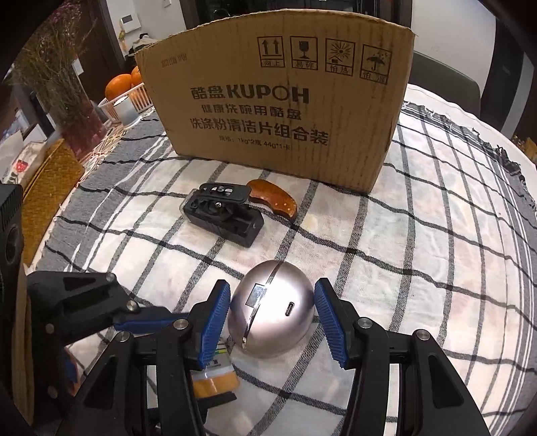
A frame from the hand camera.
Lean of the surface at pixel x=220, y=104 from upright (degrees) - 1°
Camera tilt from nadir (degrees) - 34°
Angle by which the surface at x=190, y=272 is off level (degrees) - 0°
